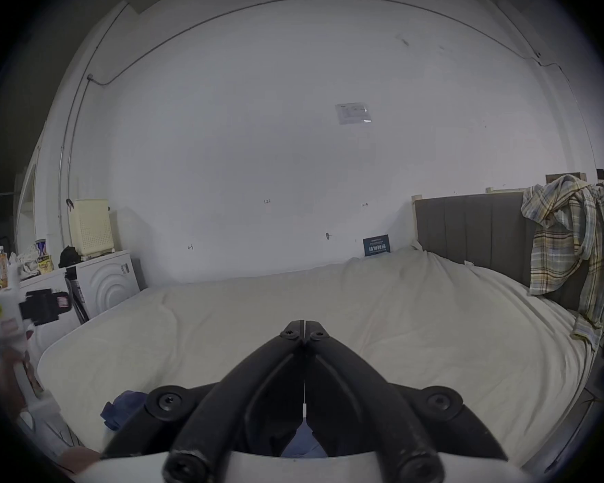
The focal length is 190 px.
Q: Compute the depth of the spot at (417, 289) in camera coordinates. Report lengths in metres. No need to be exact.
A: About 0.59 metres
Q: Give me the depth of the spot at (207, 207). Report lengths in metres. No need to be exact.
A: About 1.24 metres
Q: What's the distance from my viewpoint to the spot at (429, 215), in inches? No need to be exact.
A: About 36 inches
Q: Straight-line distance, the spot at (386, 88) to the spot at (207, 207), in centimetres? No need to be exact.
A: About 157 centimetres
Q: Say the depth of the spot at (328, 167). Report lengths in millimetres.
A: About 1162 millimetres
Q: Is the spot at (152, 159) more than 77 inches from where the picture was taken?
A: No
